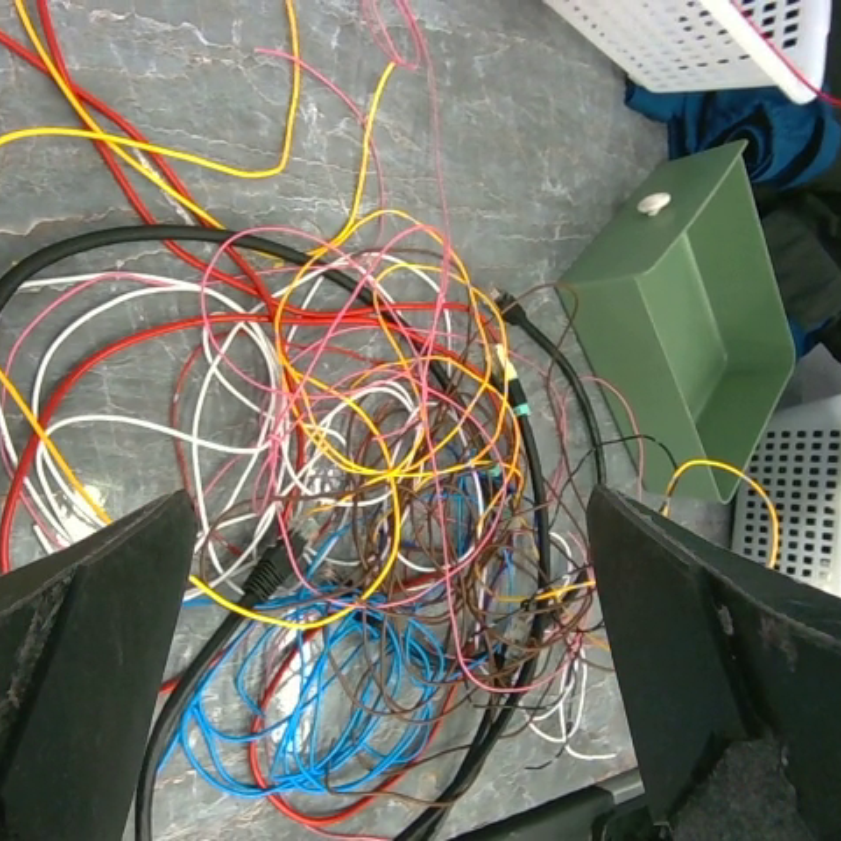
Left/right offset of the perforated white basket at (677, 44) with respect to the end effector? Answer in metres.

0.174 metres right.

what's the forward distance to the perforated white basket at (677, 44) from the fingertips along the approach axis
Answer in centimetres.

36.3 centimetres.

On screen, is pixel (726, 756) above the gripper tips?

No.

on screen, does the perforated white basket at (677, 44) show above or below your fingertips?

Above.

